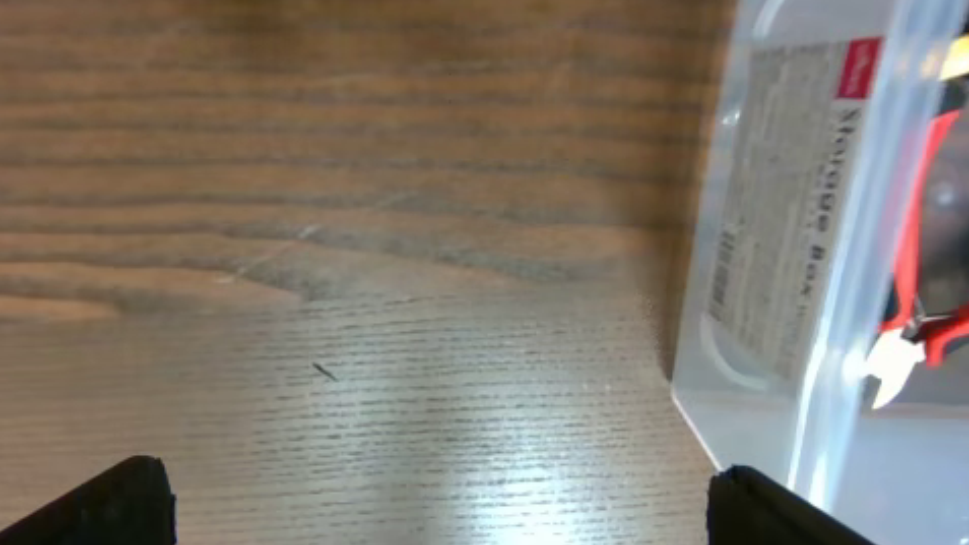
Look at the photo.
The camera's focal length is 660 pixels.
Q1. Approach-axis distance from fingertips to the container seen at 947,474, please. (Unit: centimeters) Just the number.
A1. 12.2

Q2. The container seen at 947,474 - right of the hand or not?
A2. yes

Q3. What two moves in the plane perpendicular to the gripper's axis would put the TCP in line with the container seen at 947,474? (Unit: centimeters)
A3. right by 19.7, then down by 11.2

